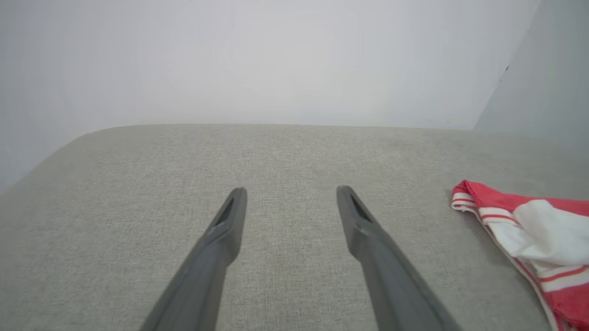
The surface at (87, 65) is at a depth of 49.2 cm.
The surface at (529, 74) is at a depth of 63.4 cm.
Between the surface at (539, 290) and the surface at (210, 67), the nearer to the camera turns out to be the surface at (539, 290).
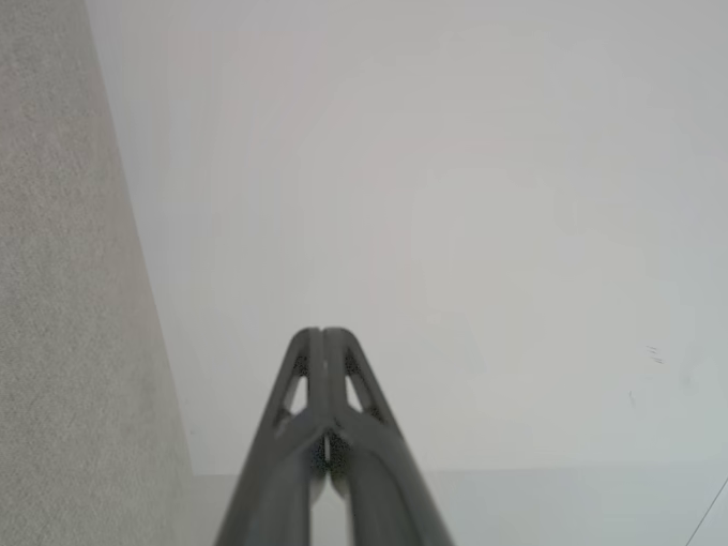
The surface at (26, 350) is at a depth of 23.8 cm.
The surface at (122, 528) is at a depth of 34.4 cm.
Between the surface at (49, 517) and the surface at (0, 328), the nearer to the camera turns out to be the surface at (0, 328).
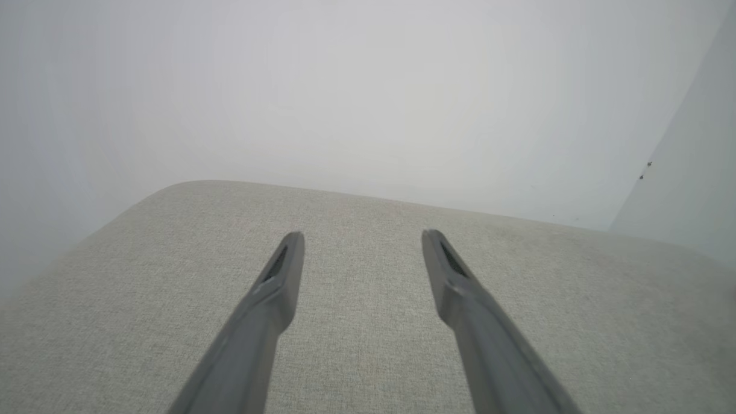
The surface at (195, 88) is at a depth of 58.5 cm.
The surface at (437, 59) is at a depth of 57.6 cm.
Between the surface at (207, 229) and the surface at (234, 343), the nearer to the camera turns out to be the surface at (234, 343).
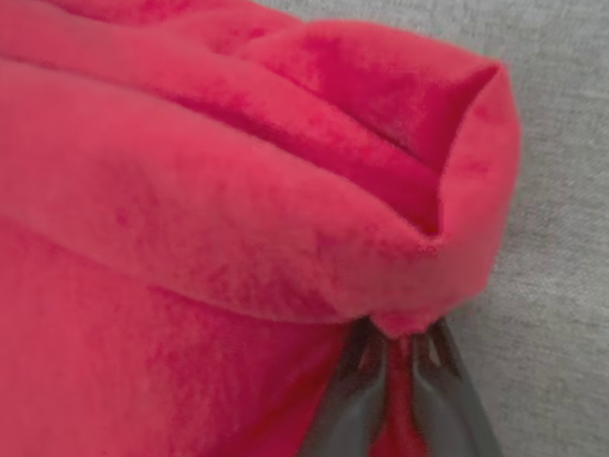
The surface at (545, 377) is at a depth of 8.1 cm.
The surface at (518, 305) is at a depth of 8.4 cm.
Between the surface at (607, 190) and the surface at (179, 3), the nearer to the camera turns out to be the surface at (607, 190).
